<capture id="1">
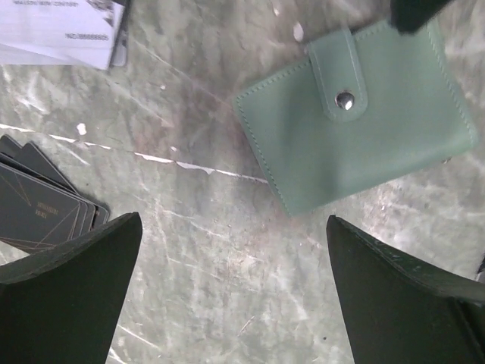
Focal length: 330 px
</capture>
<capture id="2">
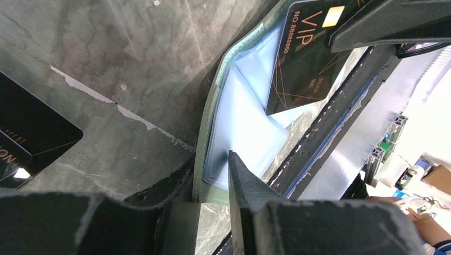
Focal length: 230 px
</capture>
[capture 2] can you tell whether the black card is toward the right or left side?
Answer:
right
